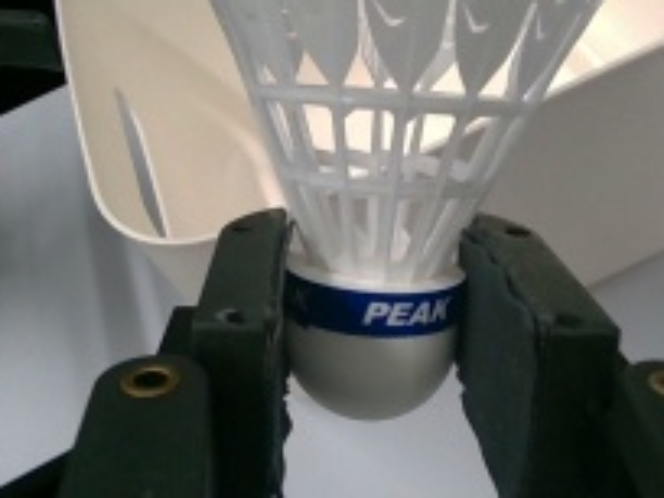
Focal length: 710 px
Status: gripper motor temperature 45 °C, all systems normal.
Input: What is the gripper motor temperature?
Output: 45 °C
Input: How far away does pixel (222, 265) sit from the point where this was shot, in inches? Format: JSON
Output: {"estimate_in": 3.3}
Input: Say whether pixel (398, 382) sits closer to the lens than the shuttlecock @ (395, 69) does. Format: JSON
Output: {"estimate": false}
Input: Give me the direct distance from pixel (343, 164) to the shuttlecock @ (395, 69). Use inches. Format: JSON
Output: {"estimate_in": 0.4}
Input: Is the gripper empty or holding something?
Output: The gripper is holding a shuttlecock between its jaws.
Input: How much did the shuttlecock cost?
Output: Can't tell from the photo.
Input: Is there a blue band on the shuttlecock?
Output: Yes, there is.
